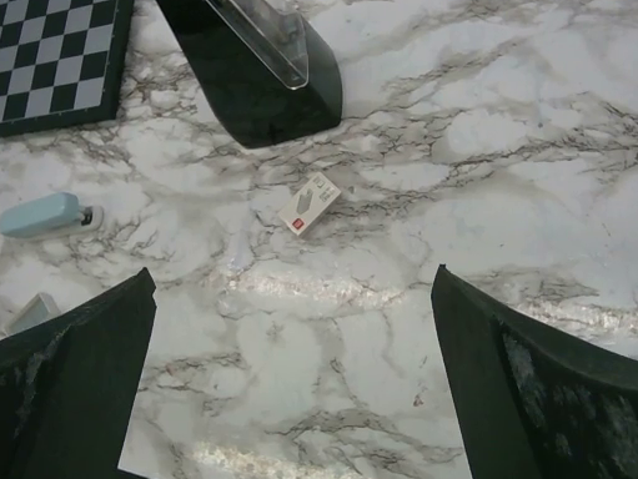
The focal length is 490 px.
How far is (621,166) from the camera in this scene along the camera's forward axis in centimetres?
37.6

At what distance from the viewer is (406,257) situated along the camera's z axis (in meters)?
0.408

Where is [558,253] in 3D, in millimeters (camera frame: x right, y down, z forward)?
(182, 11, 374)

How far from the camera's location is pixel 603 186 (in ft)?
1.233

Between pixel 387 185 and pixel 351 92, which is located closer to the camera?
pixel 387 185

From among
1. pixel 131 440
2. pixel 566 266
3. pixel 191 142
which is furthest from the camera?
pixel 191 142

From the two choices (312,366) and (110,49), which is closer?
(312,366)

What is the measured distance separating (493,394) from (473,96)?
0.373 meters

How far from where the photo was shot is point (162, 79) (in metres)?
0.536

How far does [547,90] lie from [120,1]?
477 mm

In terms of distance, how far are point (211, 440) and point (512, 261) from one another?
0.946 ft

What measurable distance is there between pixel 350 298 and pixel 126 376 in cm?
29.5

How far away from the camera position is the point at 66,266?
51.0 centimetres

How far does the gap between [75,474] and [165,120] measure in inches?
18.49

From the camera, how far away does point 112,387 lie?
11.9 cm

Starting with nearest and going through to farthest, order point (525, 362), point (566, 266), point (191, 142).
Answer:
point (525, 362) < point (566, 266) < point (191, 142)

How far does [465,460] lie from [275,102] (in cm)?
31.5

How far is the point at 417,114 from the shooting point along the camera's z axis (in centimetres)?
43.7

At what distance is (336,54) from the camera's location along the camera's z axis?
47.7 cm

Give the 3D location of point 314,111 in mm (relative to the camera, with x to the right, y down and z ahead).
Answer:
(-4, -112, 428)

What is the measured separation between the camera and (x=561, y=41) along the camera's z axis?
1.358ft

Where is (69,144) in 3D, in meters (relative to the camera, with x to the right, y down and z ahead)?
(-0.288, -0.110, 0.553)

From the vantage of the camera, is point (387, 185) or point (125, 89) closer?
point (387, 185)
